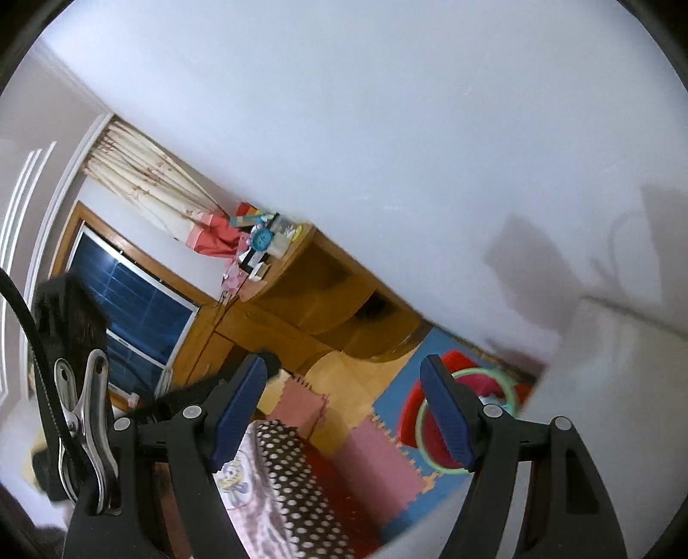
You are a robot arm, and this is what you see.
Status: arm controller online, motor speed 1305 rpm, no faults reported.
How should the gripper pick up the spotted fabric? Pinch a loose fold and lift gently
So is point x=363, y=462 further from the camera than 0.8 meters, would you say? (yes/no) yes
Is point x=147, y=144 less than 1 meter out from the lens? (yes/no) no
Tell me how far into the scene point x=202, y=232 sits, measured from the camera. No need to be exact. approximately 1.6 meters
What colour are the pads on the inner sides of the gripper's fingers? Dark blue
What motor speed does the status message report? 1305 rpm
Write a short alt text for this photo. A tilted view past a black gripper shows a room with a wooden cabinet, a curtain and a floor of interlocking mats.
Please verify whether the lens is less than 2 meters from the polka-dot cloth @ x=297, y=482. (yes/no) yes
